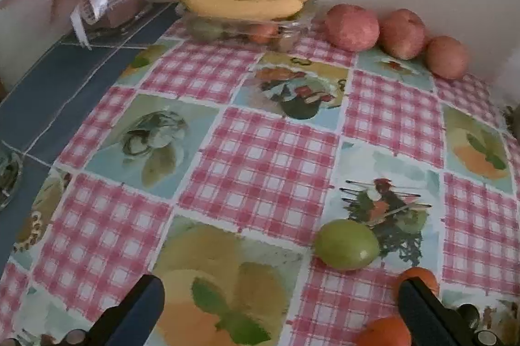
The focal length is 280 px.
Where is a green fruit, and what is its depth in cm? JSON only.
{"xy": [346, 245], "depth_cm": 20.0}
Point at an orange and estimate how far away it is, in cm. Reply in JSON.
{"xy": [384, 342], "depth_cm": 16.5}
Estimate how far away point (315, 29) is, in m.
0.392
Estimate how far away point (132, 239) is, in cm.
22.1
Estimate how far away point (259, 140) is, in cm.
27.8
